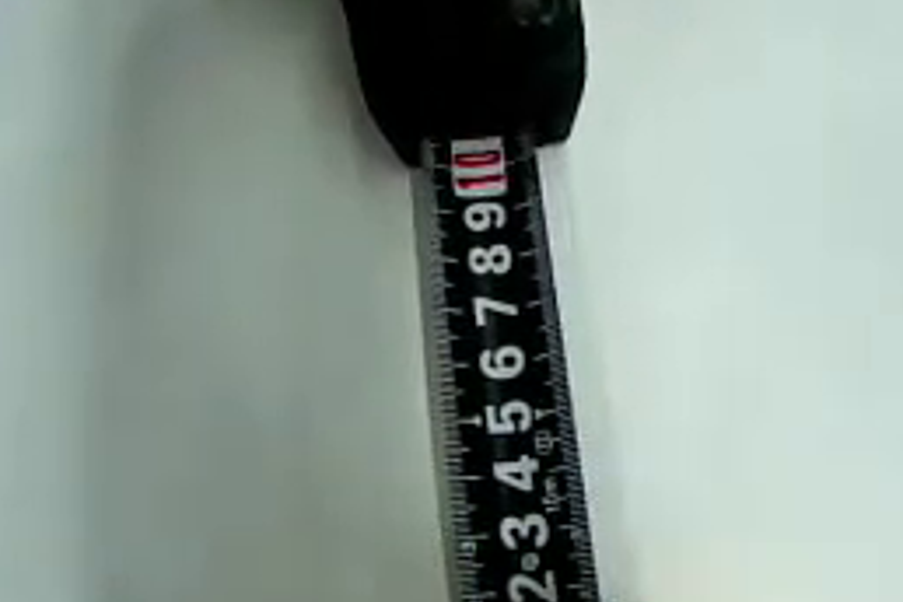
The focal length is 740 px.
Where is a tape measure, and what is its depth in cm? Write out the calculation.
Pixel: (516, 502)
Opposite edges: (436, 437), (571, 417)
Apparent span = √((571 − 436)² + (437 − 417)²) = 136 px
Physical span ≈ 2.4 cm
Distance = focal length × physical span ÷ apparent span = 740 × 2.4 ÷ 136 = 13.1 cm
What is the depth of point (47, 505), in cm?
13.5
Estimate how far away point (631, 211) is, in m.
0.151
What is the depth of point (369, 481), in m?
0.135
